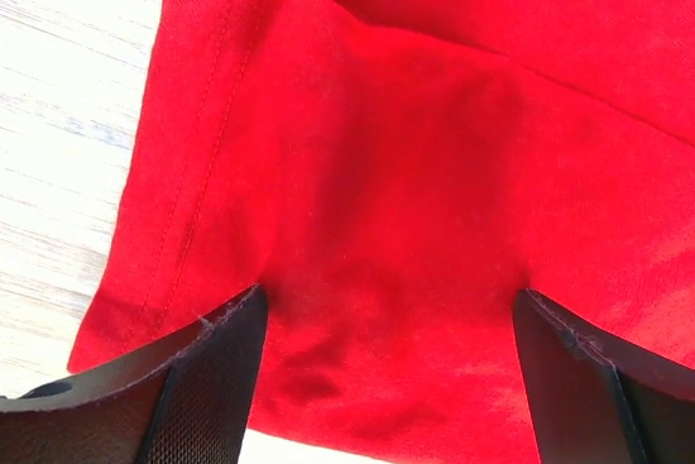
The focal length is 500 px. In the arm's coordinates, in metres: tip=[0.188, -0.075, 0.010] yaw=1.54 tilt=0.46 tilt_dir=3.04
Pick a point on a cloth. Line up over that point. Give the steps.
Cloth: pixel (399, 130)
Going straight down, the gripper lands at: (394, 301)
Gap right in the image: about 0.001 m
Gap up in the image: about 0.051 m
Image right, in the arm's axes = (cos(yaw), sin(yaw)) = (cos(1.54), sin(1.54)) = (0.031, 1.000)
Image up, in the arm's axes = (-sin(yaw), cos(yaw)) = (-1.000, 0.031)
Move = gap right * image right + gap up * image up = 0.001 * (0.031, 1.000) + 0.051 * (-1.000, 0.031) = (-0.051, 0.003) m
Goal = tip + move = (0.188, -0.075) + (-0.051, 0.003) = (0.137, -0.072) m
Length of the move = sqrt((-0.051)^2 + 0.003^2) = 0.051 m
Lined up to begin with (within 0.02 m)? 0.051 >= 0.02, so no
